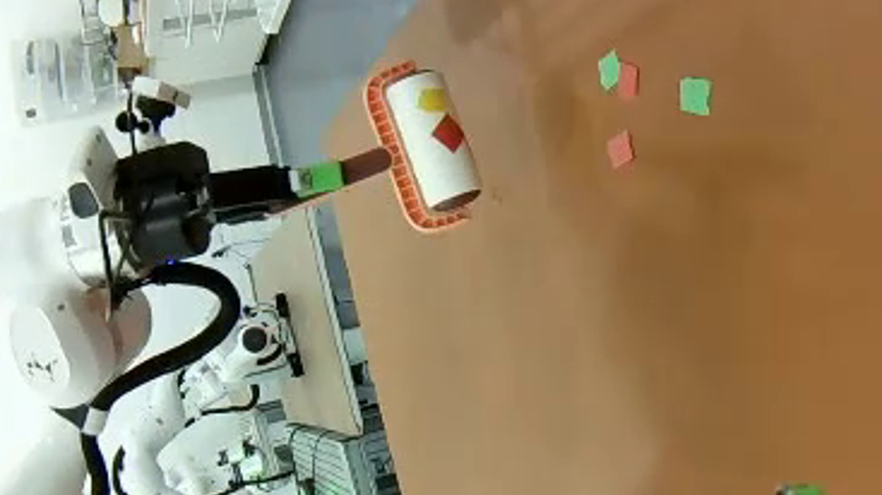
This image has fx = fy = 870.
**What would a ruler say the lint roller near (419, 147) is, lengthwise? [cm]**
13.6

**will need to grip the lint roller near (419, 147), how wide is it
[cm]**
6.0

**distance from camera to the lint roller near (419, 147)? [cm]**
65.2

